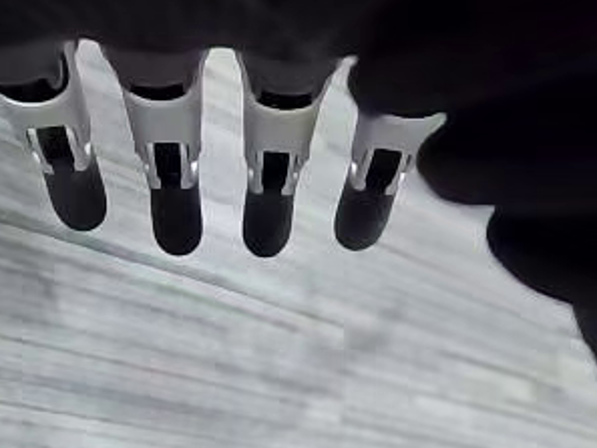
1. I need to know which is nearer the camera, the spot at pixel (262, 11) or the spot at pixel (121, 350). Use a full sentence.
Checking the spot at pixel (262, 11) against the spot at pixel (121, 350), the one with less depth is the spot at pixel (262, 11).
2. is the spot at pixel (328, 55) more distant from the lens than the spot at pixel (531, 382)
No
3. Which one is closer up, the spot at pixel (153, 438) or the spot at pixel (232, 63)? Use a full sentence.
The nearer to the camera, of the spot at pixel (153, 438) and the spot at pixel (232, 63), is the spot at pixel (153, 438).
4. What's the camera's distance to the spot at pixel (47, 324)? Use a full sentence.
From where the picture was taken, the spot at pixel (47, 324) is about 546 mm away.
